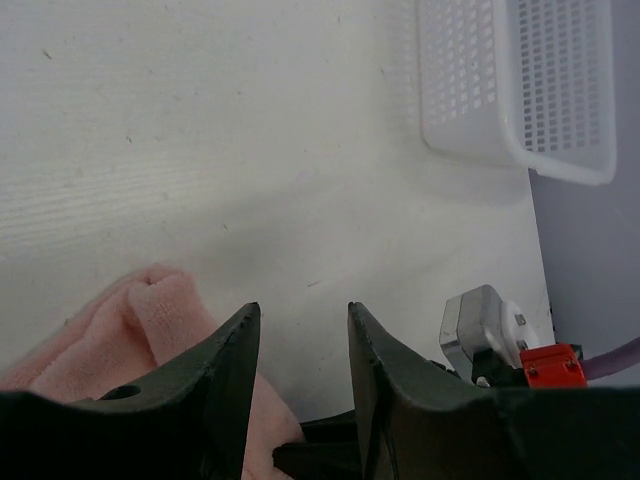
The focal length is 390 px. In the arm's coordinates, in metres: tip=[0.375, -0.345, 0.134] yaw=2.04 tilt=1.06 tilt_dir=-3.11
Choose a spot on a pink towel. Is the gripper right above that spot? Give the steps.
Pink towel: at (150, 317)
Going straight down, the gripper lands at: (200, 294)
Offset right in the picture ≈ -0.031 m
Offset up in the picture ≈ -0.011 m
Picture right, in the arm's axes = (cos(yaw), sin(yaw)) = (cos(2.04), sin(2.04)) = (-0.452, 0.892)
Picture up, in the arm's axes = (-sin(yaw), cos(yaw)) = (-0.892, -0.452)
Move = offset right × picture right + offset up × picture up = -0.031 × (-0.452, 0.892) + (-0.011) × (-0.892, -0.452) = (0.024, -0.023) m
Target = tip + move = (0.375, -0.345) + (0.024, -0.023) = (0.399, -0.368) m
Length of the move = √(0.024² + (-0.023)²) = 0.033 m
Lined up (within 0.02 m)? 0.033 ≥ 0.02, so no
